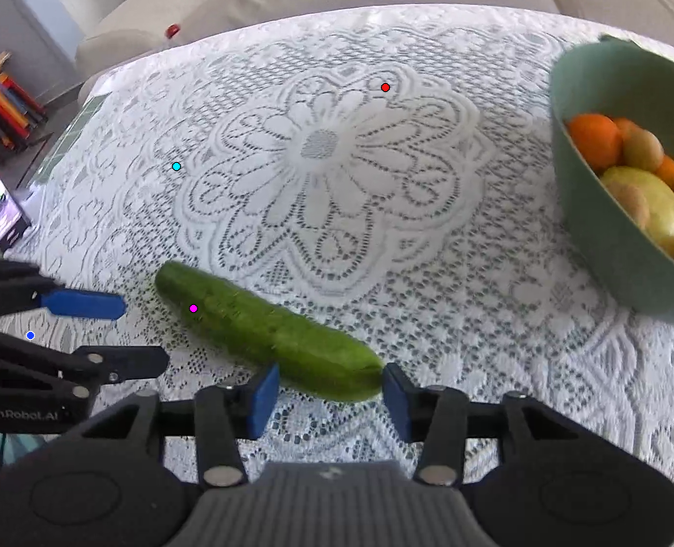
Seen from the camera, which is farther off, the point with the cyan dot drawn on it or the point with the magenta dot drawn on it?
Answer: The point with the cyan dot drawn on it.
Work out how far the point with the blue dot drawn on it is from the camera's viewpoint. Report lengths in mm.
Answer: About 283 millimeters.
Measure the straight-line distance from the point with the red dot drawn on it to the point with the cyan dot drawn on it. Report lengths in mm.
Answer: About 213 millimeters.
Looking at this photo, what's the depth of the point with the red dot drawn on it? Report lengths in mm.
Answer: About 303 millimeters.
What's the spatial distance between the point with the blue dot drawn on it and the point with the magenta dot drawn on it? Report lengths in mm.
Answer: About 263 millimeters.
